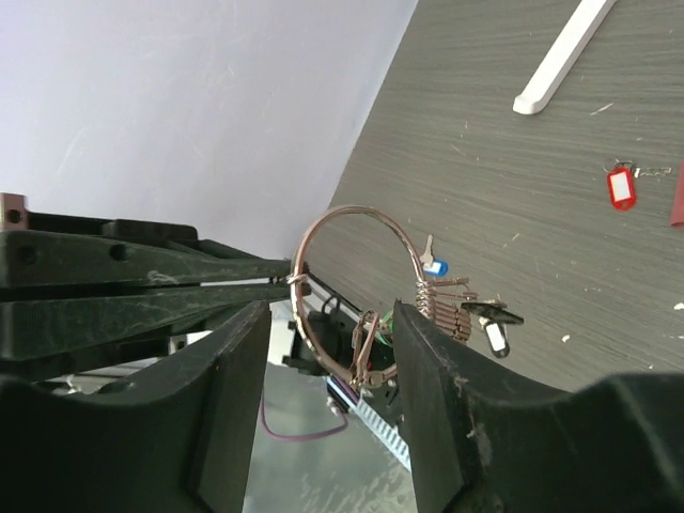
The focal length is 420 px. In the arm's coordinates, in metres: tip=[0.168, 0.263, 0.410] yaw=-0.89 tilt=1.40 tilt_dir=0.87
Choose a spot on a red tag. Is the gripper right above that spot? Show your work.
Red tag: at (621, 179)
Spot straight below the gripper: (648, 400)
Error right in the image ~ 0.040 m, ignoring height (the point only appears left of the landing spot because of the viewpoint)
Error up in the image ~ 0.222 m
Image right, in the arm's axes = (cos(yaw), sin(yaw)) = (cos(-0.89), sin(-0.89)) = (0.629, -0.777)
Image up, in the arm's axes = (-sin(yaw), cos(yaw)) = (0.777, 0.629)
Move = error right * image right + error up * image up = 0.040 * (0.629, -0.777) + 0.222 * (0.777, 0.629) = (0.198, 0.109) m
New position = tip + move = (0.168, 0.263) + (0.198, 0.109) = (0.366, 0.372) m
Distance to move = sqrt(0.198**2 + 0.109**2) = 0.226 m
Lined up (within 0.02 m)? 0.226 >= 0.02, so no
